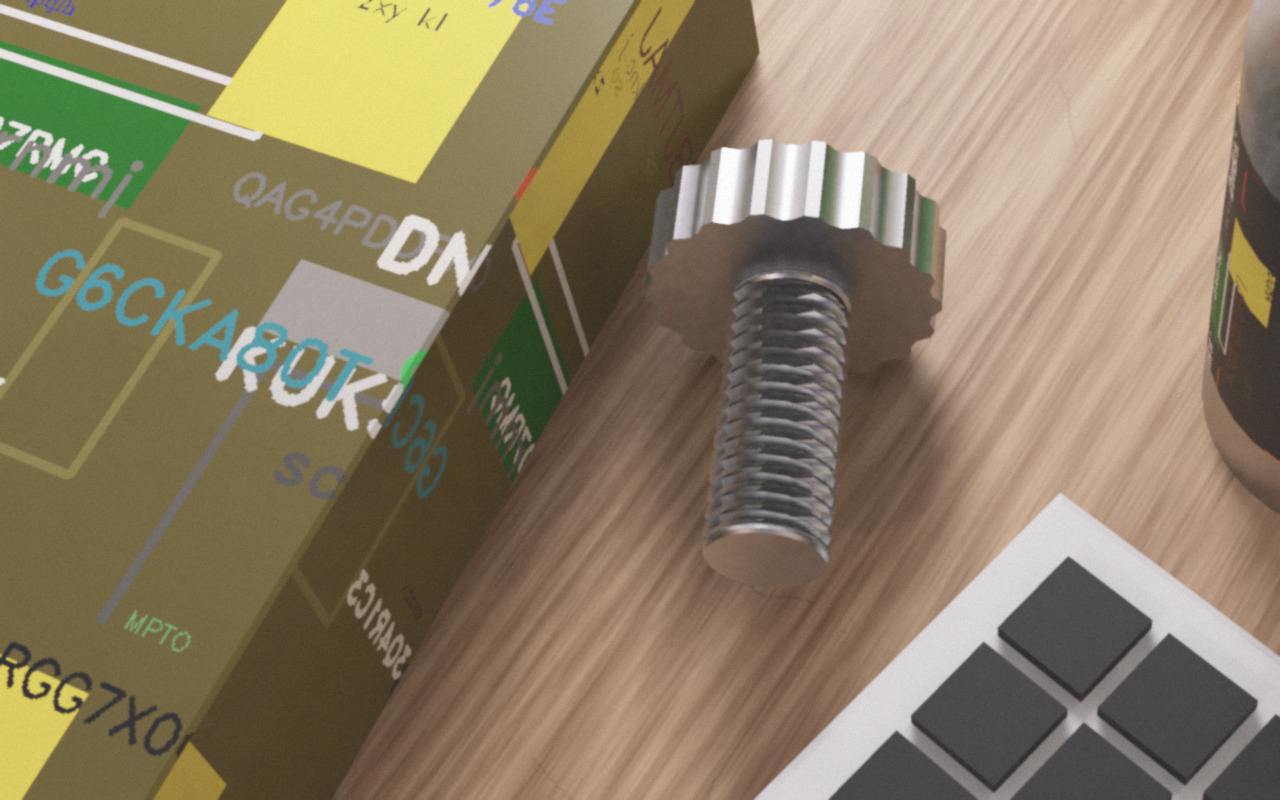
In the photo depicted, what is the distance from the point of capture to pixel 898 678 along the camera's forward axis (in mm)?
325

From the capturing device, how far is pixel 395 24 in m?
0.357

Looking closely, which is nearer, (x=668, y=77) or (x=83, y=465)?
(x=83, y=465)

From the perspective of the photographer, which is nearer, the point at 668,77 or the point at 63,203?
the point at 63,203

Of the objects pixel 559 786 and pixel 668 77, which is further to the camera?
pixel 668 77

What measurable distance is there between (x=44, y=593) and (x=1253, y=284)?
177mm

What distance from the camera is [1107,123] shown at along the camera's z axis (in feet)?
1.277

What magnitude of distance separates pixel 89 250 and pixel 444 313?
0.060 meters

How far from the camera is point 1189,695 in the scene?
0.314m

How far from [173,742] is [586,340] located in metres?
0.113

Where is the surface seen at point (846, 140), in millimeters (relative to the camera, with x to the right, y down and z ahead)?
(38, -47, 396)

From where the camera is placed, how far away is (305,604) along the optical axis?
0.314m

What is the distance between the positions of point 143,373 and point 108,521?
0.99 inches

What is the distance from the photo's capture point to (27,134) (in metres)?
0.357

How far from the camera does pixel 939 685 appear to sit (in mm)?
324

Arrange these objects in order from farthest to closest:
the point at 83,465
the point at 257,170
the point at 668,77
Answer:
the point at 668,77 → the point at 257,170 → the point at 83,465

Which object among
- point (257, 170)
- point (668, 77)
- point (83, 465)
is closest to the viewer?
point (83, 465)

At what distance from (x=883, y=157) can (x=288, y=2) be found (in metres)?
0.109

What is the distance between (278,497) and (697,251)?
0.253 ft

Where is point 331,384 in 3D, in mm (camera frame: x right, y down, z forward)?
(-46, -2, 322)

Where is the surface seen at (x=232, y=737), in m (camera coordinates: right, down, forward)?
(-0.057, 0.048, 0.307)

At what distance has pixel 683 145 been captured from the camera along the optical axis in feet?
1.276

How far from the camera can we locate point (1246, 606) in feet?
1.108
